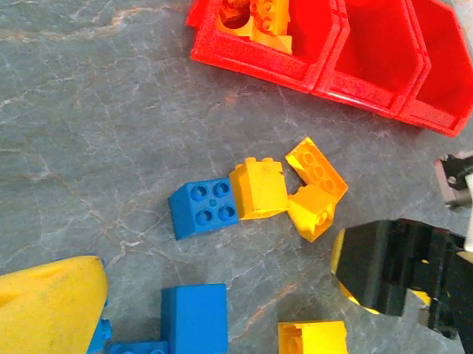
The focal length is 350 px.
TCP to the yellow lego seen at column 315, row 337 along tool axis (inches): 3
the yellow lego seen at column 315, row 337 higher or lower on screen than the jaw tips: lower
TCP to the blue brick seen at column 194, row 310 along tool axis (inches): 3
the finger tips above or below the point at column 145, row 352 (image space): above
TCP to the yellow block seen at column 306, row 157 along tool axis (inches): 9
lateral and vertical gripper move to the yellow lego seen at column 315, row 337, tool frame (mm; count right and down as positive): +29, +153
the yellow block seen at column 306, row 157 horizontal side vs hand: right
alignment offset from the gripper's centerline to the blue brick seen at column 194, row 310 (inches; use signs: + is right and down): -2, +4
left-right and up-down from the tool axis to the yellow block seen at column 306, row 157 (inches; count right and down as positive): +1, +3
